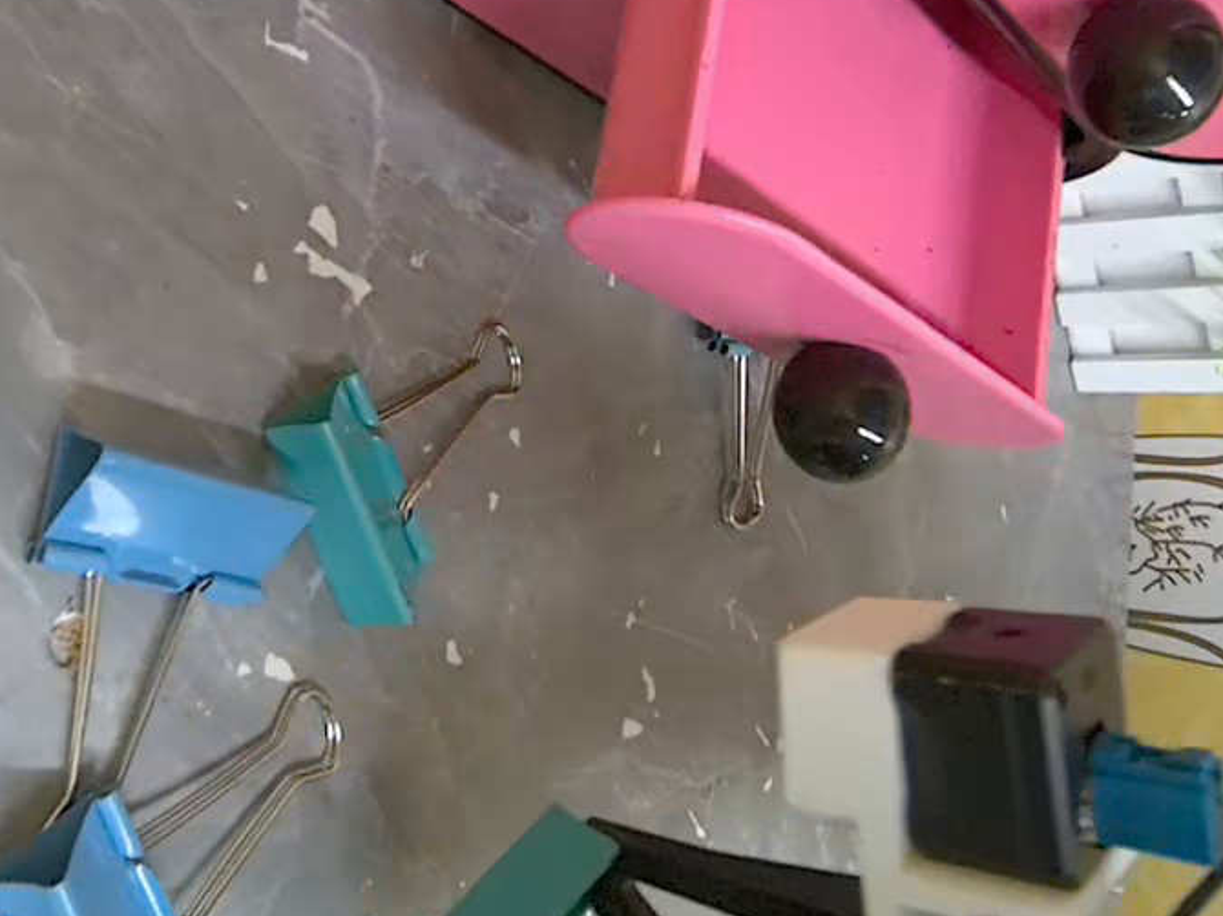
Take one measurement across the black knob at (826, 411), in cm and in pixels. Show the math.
Real size ≈ 3.0 cm
Edges: (773, 411), (911, 411)
Apparent size = 911 - 773 = 138 px
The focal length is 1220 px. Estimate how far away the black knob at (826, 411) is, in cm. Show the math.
Depth = focal length × real size / apparent size = 1220 × 3.0 / 138 = 26.5 cm
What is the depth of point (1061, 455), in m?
0.624
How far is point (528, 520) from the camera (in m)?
0.336
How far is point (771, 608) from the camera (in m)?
0.421
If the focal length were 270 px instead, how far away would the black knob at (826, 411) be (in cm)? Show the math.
Depth = focal length × real size / apparent size = 270 × 3.0 / 138 = 5.9 cm
